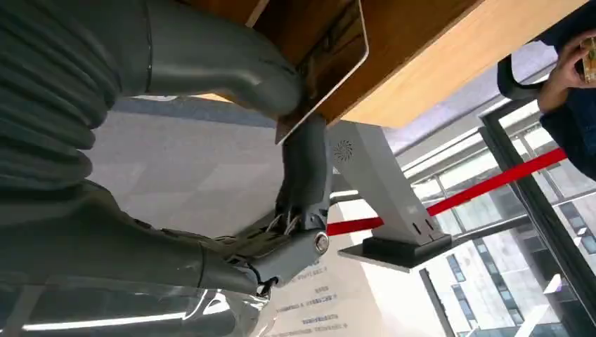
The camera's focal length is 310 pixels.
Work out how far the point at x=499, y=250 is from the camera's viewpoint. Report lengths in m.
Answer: 3.458 m
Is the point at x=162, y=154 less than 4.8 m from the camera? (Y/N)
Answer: Y
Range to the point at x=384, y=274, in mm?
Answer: 3189 mm
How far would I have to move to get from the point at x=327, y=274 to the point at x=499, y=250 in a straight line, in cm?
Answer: 199.6 cm
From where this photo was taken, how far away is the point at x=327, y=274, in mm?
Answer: 3368 mm
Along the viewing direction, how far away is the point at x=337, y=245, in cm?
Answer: 330.8 cm
